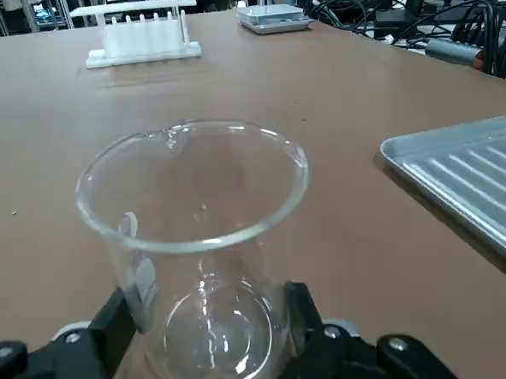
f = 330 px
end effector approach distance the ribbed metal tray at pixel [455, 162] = 130 millimetres
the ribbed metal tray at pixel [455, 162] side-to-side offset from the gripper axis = right: 196 millimetres
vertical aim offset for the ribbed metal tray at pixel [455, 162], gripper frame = up: 50 millimetres
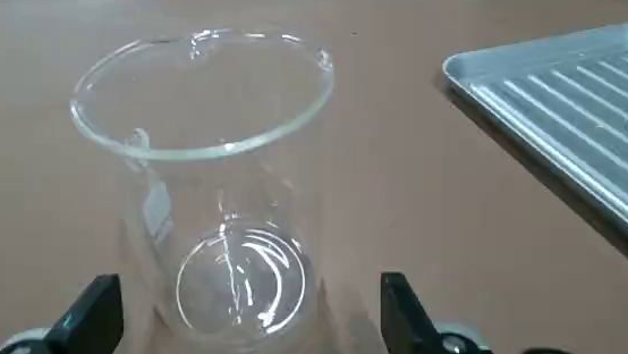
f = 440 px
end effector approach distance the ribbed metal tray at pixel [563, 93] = 142 millimetres
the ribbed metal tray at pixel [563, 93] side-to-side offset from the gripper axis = right: 197 millimetres
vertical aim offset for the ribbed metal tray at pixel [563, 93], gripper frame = up: 57 millimetres
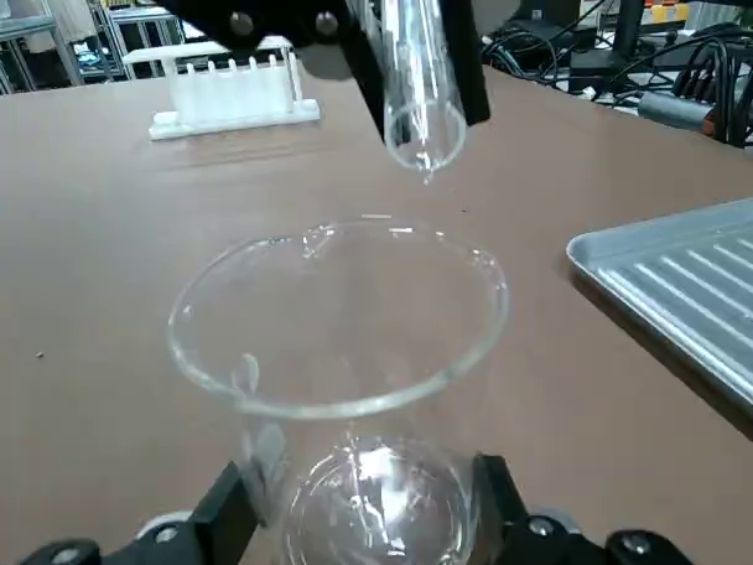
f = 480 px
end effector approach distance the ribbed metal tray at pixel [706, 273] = 134 millimetres
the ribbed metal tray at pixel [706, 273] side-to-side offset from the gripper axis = right: 191 millimetres
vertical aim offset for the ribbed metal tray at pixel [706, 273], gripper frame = up: 55 millimetres
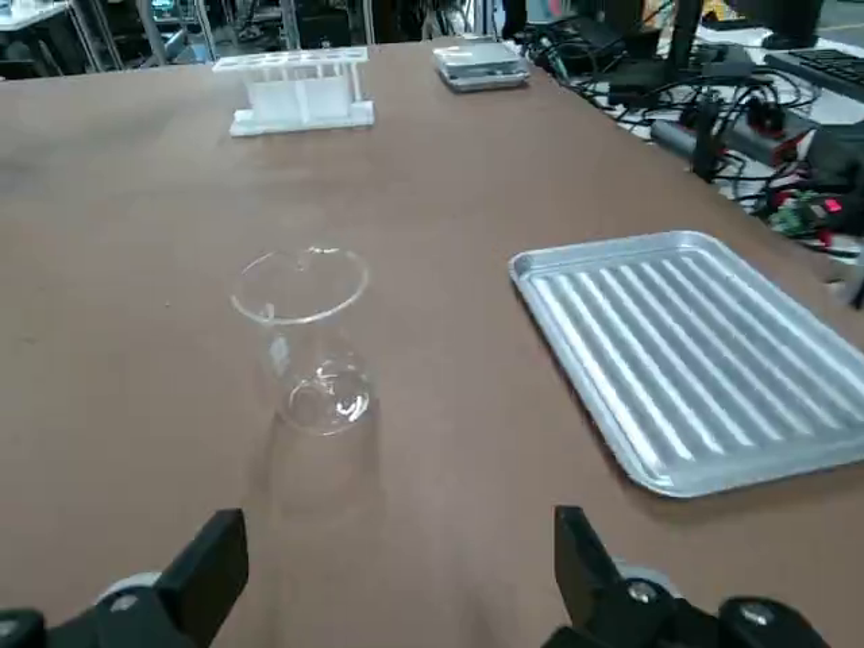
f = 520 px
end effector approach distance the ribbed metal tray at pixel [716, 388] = 199 millimetres
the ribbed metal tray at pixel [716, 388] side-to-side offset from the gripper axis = right: 200 millimetres
